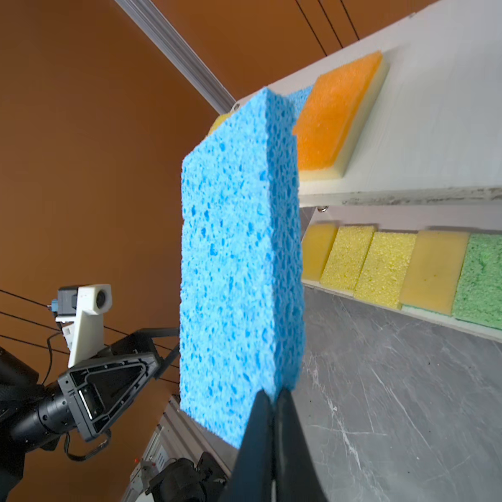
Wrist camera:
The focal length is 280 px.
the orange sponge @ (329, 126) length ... 4.6in
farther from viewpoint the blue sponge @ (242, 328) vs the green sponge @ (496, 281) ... the green sponge
